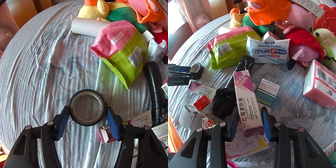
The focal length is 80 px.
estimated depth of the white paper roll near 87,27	145 millimeters
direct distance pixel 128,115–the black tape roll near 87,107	78 millimeters
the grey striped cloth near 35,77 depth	144 millimeters
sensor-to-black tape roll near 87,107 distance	127 millimeters
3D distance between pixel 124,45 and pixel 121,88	76 millimeters
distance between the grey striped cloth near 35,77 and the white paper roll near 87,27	156 millimeters
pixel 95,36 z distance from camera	160 millimeters
